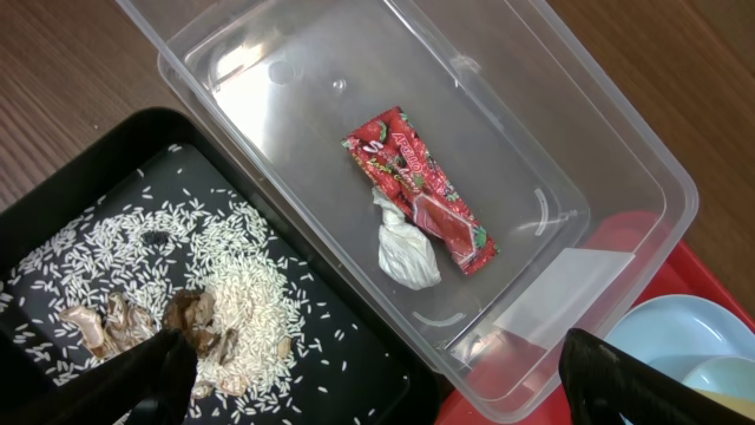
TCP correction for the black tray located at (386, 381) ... Right: 0.2in and down: 6.3in
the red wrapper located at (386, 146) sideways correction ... Right: 0.2in
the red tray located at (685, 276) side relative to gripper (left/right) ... Right
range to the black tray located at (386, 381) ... 10.9in
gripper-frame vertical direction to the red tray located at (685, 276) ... Down
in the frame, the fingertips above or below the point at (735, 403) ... Above
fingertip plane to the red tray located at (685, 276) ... 7.9in
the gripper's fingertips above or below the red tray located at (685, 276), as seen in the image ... Below
